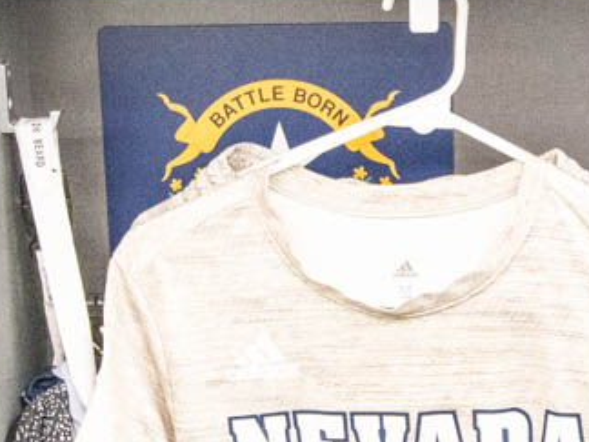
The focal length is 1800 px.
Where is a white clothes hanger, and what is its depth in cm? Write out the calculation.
Location: (420, 106)
Edge pixels: (269, 175), (468, 37)
Apparent span = √((468 - 269)² + (175 - 37)²) = 242 px
Real span ≈ 17.0 cm
Depth = focal length × real span / apparent span = 1800 × 17.0 / 242 = 126.4 cm
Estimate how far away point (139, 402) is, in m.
1.292
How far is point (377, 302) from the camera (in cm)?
128.8
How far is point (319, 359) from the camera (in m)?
1.293
